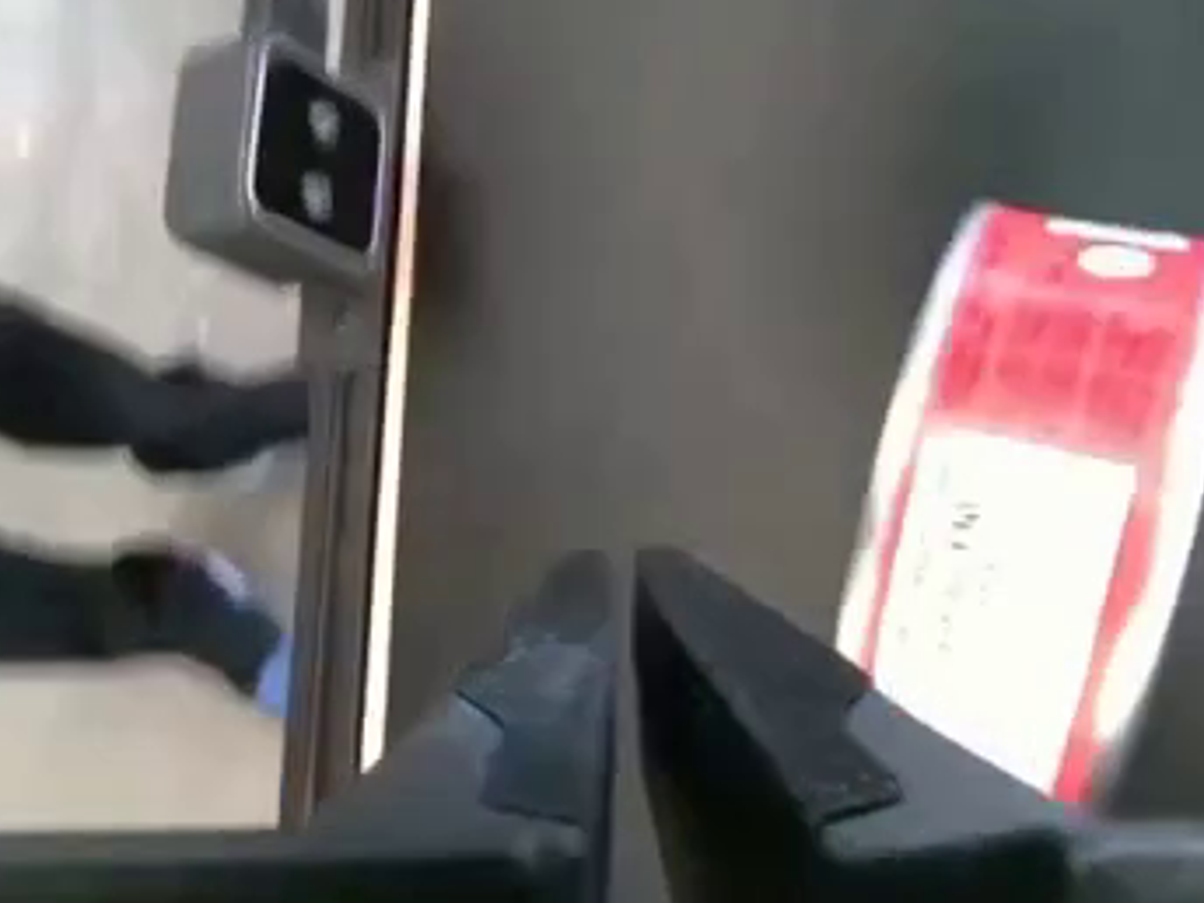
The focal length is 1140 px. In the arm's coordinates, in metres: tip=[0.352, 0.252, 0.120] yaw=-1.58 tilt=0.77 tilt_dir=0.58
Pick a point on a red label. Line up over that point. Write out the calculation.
Red label: pixel (1030, 509)
Spot straight below the gripper: (889, 644)
Gap right in the image ≈ 0.034 m
Gap up in the image ≈ 0.008 m
Image right, in the arm's axes = (cos(yaw), sin(yaw)) = (cos(-1.58), sin(-1.58)) = (-0.009, -1.000)
Image up, in the arm's axes = (-sin(yaw), cos(yaw)) = (1.000, -0.009)
Move = gap right * image right + gap up * image up = 0.034 * (-0.009, -1.000) + 0.008 * (1.000, -0.009) = (0.008, -0.034) m
Goal = tip + move = (0.352, 0.252) + (0.008, -0.034) = (0.360, 0.218) m
Distance to move = sqrt(0.008^2 + (-0.034)^2) = 0.035 m
Lined up already (within 0.02 m)? 0.035 >= 0.02, so no
